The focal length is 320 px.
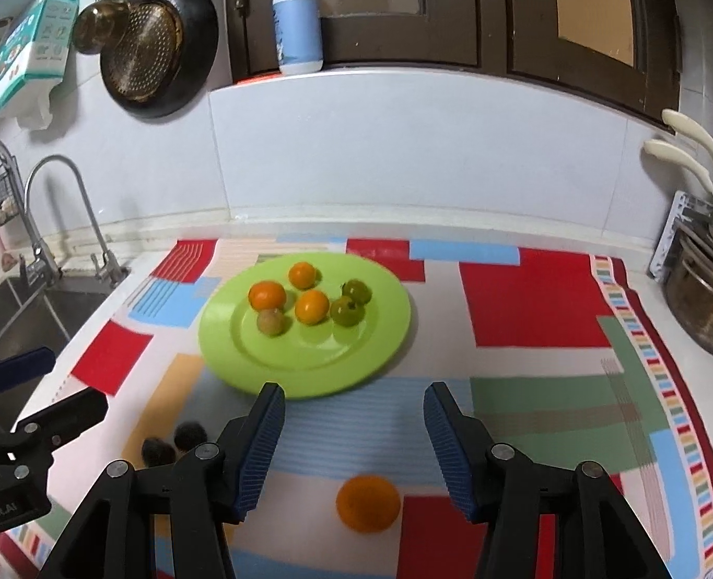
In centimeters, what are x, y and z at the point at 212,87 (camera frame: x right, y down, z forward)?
(-20.2, -28.8, 35.6)

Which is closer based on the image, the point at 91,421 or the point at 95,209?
the point at 91,421

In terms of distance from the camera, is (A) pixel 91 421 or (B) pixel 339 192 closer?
(A) pixel 91 421

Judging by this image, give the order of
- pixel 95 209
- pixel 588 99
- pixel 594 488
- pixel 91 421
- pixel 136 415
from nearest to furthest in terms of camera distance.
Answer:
pixel 594 488, pixel 91 421, pixel 136 415, pixel 588 99, pixel 95 209

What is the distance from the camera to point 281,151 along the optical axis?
400 millimetres

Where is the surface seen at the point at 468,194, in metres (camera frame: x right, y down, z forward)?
(0.151, -0.129, 0.404)

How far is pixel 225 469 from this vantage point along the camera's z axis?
66 mm

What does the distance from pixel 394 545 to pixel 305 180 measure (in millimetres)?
423

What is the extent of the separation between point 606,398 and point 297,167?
459 mm

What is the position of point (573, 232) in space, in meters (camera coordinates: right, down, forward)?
(0.323, -0.089, 0.396)

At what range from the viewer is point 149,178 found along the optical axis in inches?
17.24

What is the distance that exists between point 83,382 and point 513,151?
0.593m

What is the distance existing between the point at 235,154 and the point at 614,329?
1.818 ft

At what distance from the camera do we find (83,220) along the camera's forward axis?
1.643ft

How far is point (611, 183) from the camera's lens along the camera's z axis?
345 millimetres

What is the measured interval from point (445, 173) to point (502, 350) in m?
0.236

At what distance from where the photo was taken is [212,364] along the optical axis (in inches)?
10.44

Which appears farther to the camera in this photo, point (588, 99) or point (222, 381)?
point (588, 99)

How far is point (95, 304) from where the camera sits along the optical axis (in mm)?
414

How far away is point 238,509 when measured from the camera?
0.190 feet

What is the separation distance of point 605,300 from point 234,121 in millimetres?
562

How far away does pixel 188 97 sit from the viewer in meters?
0.347

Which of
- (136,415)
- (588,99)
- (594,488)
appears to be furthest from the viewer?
(588,99)
